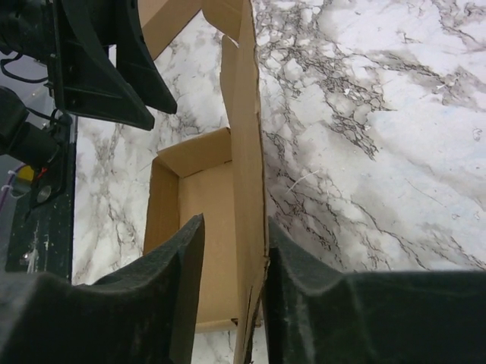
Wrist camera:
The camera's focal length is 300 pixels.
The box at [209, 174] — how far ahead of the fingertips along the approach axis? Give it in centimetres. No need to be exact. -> 15 cm
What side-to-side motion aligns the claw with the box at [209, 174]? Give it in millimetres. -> left 31 mm
